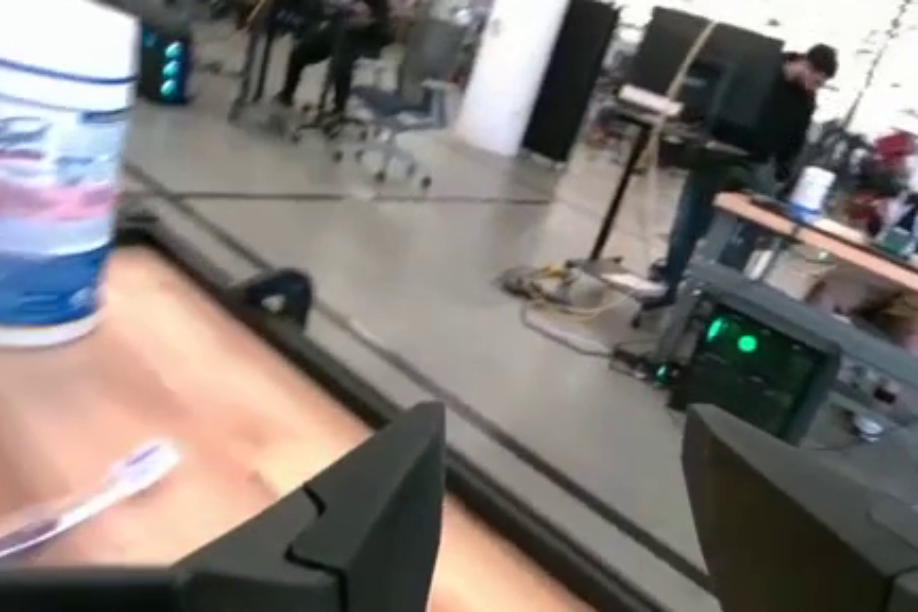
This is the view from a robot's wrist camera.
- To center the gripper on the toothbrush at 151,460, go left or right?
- left
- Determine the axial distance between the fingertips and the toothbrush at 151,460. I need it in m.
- 0.243 meters
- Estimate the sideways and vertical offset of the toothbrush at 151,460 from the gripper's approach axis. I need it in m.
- 0.210 meters left, then 0.161 meters down
